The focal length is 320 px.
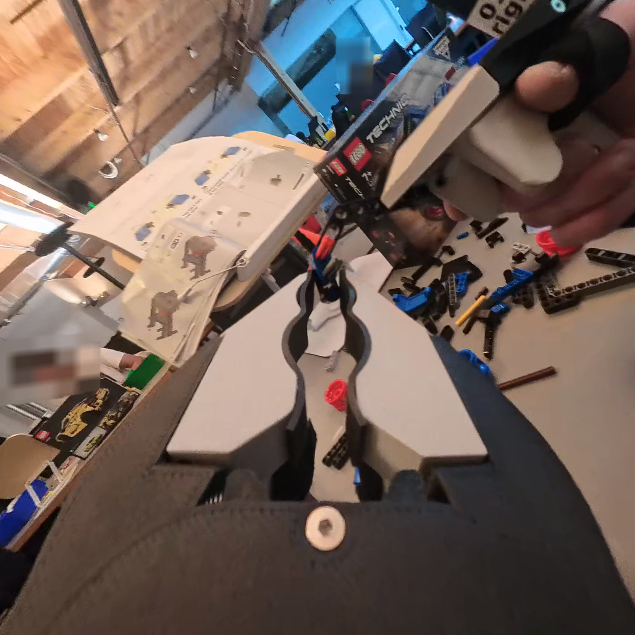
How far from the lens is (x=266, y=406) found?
74 mm

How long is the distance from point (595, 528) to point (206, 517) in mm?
64

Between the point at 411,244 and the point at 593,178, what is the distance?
0.271 m

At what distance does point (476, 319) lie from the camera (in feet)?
0.988

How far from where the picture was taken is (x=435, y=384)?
0.257ft

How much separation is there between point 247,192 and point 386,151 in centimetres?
21.7

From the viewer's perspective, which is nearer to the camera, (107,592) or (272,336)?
(107,592)

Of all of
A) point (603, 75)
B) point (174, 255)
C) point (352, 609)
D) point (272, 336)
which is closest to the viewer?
point (352, 609)

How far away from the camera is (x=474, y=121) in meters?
0.126

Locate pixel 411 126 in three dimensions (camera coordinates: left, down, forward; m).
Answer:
(-0.123, -0.247, 0.398)

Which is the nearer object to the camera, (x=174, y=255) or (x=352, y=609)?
(x=352, y=609)

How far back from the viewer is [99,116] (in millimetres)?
4714

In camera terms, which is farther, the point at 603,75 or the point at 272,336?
the point at 603,75

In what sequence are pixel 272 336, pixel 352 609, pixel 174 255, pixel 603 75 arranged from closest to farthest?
pixel 352 609 → pixel 272 336 → pixel 603 75 → pixel 174 255

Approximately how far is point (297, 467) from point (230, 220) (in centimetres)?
33.8

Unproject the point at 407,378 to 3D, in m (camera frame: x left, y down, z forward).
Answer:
(-0.023, 0.015, 0.080)

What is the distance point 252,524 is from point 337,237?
0.352ft

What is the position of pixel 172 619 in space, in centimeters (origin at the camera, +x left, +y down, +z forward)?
(1.8, 3.9, 4.3)

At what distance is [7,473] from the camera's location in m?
1.603

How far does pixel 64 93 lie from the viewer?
414.5 cm

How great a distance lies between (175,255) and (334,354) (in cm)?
25.1

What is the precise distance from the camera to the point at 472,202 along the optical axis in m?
0.165

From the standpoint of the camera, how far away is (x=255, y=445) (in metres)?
0.067
